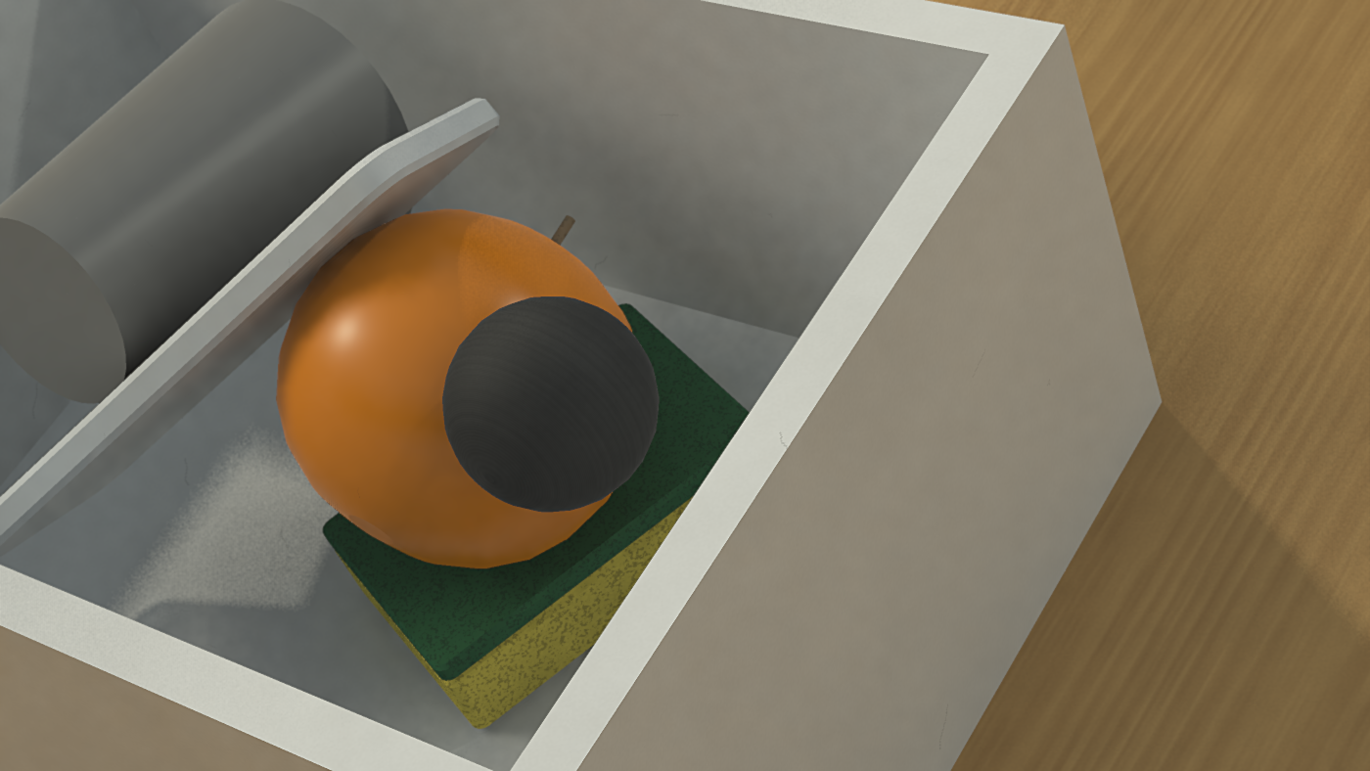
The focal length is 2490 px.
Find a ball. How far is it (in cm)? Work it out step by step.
Position in the image: (550, 403)
Endpoints: (502, 500), (599, 307)
Span in pixels = √((599 − 502)² + (500 − 307)²) = 216 px
Physical span ≈ 4.2 cm
Distance = focal length × physical span / span in pixels = 2490 × 4.2 / 216 = 48.4 cm
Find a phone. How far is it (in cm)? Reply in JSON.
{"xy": [237, 320], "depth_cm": 52.6}
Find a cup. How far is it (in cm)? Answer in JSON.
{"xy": [180, 191], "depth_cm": 54.9}
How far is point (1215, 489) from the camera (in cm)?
55.9
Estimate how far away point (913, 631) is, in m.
0.503
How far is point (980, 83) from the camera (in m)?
0.490
